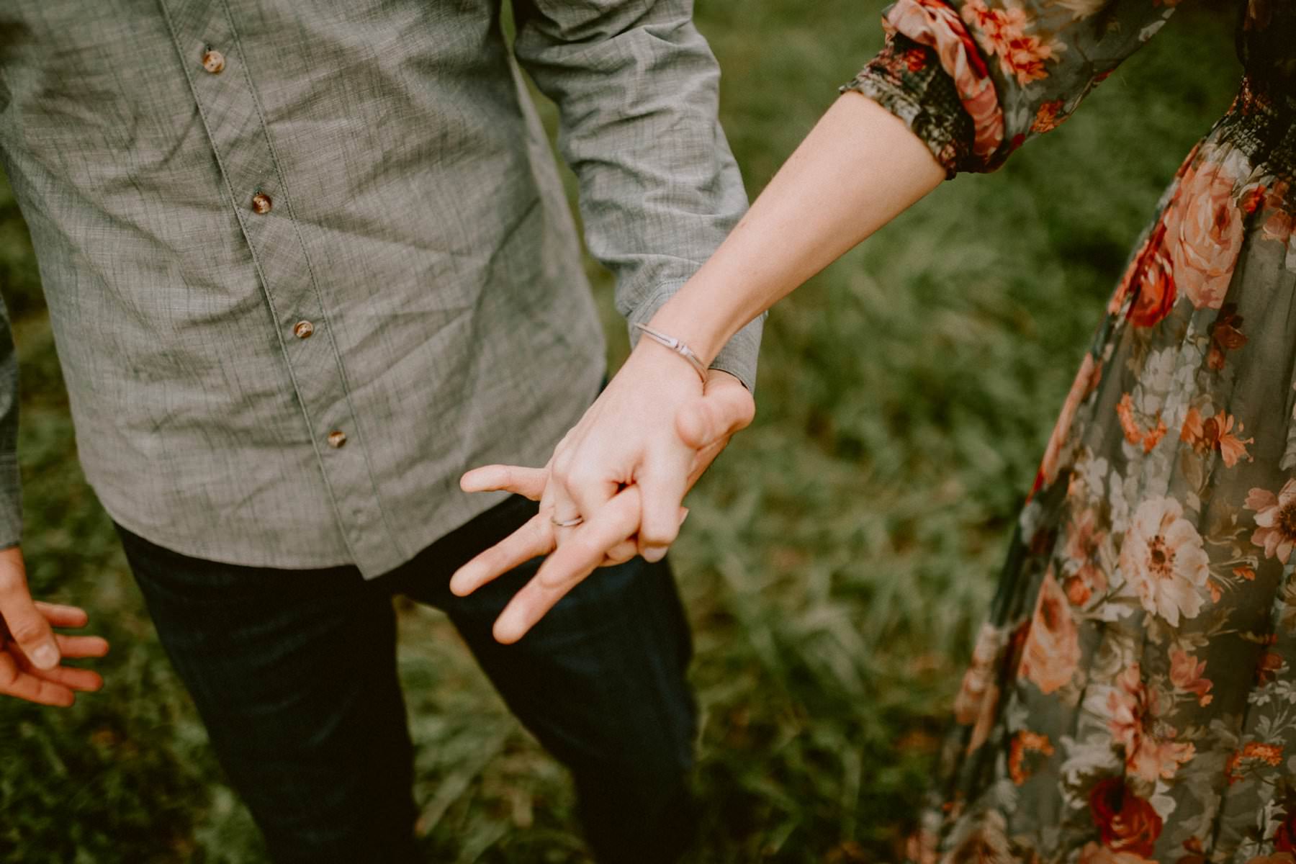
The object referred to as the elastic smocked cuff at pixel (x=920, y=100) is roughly 89 mm long.
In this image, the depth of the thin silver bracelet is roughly 710 mm.
